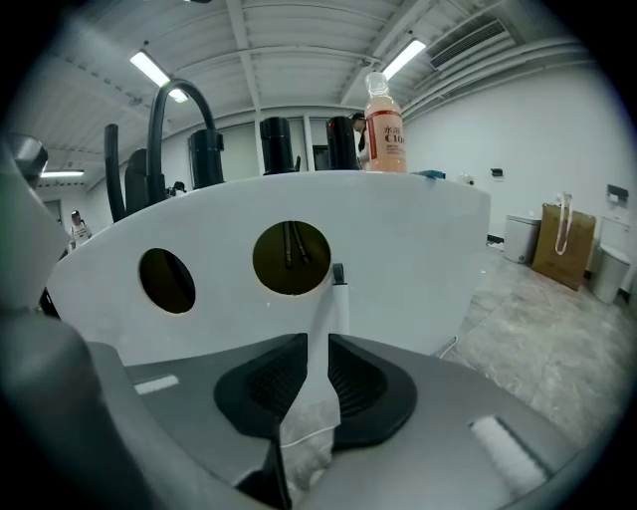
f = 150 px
[request] Is pixel (271, 229) less than 130 millimeters from the camera? True or false?
[reply] false
[request] Find the orange drink bottle and give the pixel.
[reply] (383, 130)
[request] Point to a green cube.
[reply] green cube not visible
